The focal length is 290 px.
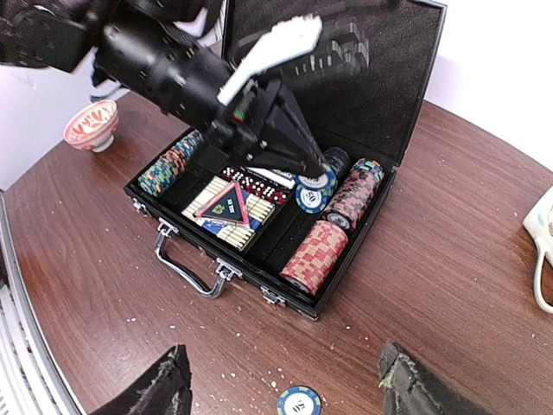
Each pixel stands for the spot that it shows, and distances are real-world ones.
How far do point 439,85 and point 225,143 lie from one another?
0.456 meters

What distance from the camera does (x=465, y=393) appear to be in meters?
0.210

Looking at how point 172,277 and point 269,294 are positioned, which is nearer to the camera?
point 269,294

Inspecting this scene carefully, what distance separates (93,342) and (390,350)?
1.078ft

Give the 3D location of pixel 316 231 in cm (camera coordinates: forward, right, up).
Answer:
(28.6, 3.5, -2.5)

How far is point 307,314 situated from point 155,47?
0.249 metres

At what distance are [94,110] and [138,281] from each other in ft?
1.214

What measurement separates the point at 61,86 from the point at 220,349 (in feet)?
2.119

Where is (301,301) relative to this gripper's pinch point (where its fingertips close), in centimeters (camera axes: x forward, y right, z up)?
(16.5, 1.7, -3.2)

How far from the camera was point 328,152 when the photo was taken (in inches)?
13.91

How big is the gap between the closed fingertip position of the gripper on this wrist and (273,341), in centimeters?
19.1

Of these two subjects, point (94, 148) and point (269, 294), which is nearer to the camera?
point (269, 294)

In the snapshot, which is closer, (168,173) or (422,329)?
(422,329)

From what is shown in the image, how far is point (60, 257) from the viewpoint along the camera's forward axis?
33.7cm

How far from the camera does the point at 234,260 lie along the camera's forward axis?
0.937 feet

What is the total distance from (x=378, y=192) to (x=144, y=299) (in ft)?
0.967

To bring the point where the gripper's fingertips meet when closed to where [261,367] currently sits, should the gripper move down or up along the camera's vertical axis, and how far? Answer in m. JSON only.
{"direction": "down", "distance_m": 0.100}

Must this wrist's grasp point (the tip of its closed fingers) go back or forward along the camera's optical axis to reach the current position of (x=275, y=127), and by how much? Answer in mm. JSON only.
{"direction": "forward", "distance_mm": 104}

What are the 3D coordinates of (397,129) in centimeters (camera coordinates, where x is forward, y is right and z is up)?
(33.2, 14.2, 9.4)

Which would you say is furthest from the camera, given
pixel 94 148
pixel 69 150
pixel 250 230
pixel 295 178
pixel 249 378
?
pixel 69 150

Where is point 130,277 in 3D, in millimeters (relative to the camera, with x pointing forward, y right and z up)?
(315, -182, -87)

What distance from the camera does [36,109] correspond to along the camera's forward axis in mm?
474

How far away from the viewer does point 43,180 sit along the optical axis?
44.1 centimetres

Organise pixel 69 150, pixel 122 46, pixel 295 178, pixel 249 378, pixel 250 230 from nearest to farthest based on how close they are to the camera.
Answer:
1. pixel 122 46
2. pixel 249 378
3. pixel 250 230
4. pixel 295 178
5. pixel 69 150

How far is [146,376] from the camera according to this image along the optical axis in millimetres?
68

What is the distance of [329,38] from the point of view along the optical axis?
13.7 cm

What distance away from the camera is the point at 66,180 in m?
0.432
